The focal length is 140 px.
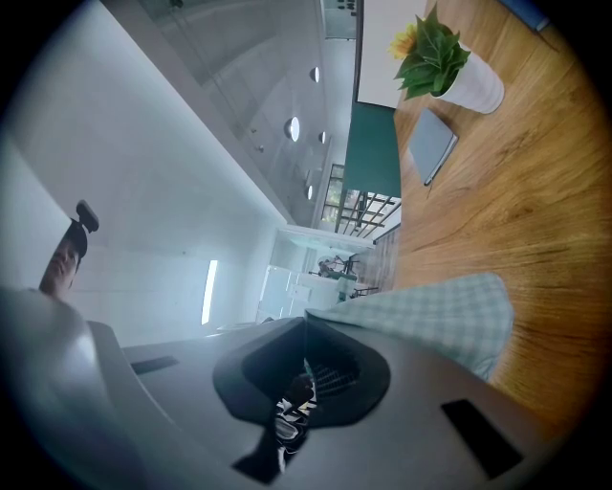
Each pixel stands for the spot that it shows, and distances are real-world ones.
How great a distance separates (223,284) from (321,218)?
3492 mm

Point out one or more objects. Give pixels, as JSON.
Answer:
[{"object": "pale-green checked fabric zipper pouch", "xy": [430, 322]}]

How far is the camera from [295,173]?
4.431m

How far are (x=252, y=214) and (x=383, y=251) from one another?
9.767 feet

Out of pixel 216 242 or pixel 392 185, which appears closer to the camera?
pixel 392 185

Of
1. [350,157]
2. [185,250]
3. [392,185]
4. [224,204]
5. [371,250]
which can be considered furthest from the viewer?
[371,250]

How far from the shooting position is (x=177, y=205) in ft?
6.010

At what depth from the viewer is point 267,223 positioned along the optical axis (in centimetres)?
338.4

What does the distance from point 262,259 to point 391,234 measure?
272.7cm

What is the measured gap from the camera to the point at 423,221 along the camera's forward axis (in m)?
0.316

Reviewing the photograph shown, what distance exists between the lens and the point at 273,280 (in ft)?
10.702

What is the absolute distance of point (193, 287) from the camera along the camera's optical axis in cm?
228.6

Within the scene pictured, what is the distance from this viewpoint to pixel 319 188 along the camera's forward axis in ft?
16.287

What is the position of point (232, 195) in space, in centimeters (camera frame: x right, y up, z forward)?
(-133.5, 91.9, 231.8)

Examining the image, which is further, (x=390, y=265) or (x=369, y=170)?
(x=390, y=265)

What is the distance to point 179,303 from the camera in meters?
1.989

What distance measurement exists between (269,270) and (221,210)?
1.698 metres

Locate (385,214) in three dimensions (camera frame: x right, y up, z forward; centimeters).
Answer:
(124.6, 52.6, 213.5)
